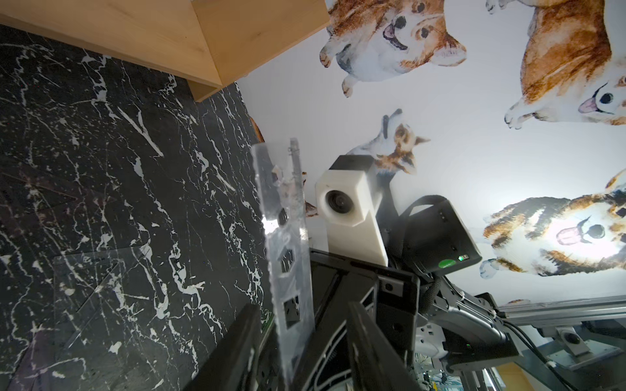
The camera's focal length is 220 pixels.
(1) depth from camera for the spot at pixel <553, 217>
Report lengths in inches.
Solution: It's 22.4 in away.
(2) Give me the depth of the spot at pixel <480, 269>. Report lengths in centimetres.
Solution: About 64.1 cm.
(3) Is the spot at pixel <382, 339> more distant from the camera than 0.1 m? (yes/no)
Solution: no
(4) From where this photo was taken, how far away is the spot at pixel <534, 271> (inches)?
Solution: About 23.9 in.
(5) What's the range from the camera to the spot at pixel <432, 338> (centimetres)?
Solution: 38.7 cm, roughly.
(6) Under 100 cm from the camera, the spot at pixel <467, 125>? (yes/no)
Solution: yes
